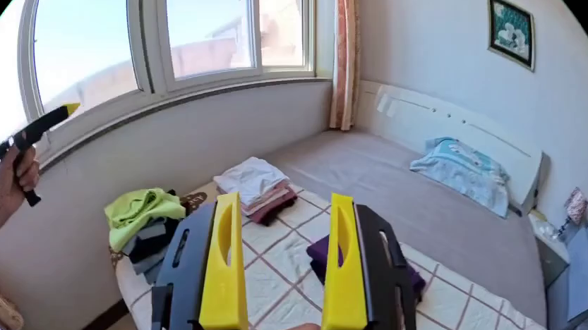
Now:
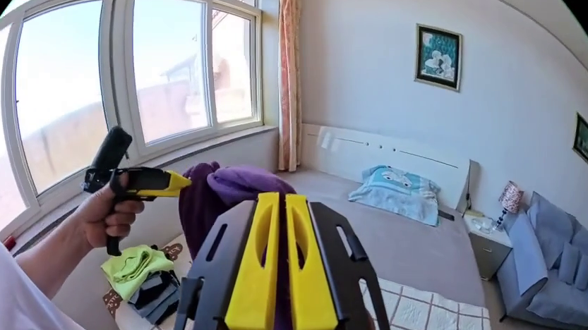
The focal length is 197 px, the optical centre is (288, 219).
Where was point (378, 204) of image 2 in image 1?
[444, 179]
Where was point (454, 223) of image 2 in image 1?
[522, 220]
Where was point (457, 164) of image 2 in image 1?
[530, 153]
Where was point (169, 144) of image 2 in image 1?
[203, 80]
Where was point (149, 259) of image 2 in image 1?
[155, 203]
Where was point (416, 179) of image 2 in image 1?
[486, 160]
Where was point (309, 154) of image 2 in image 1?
[365, 114]
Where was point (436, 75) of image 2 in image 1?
[510, 49]
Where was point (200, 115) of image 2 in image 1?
[242, 56]
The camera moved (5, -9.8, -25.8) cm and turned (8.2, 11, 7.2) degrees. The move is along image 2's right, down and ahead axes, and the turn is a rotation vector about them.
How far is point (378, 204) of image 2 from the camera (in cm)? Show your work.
Same point in image 1: (444, 179)
Lens distortion: too large to triangulate
Depth by eye ≈ 165.9 cm
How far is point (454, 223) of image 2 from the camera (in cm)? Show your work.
Same point in image 1: (522, 220)
Lens distortion: too large to triangulate
Depth by eye ≈ 141.9 cm
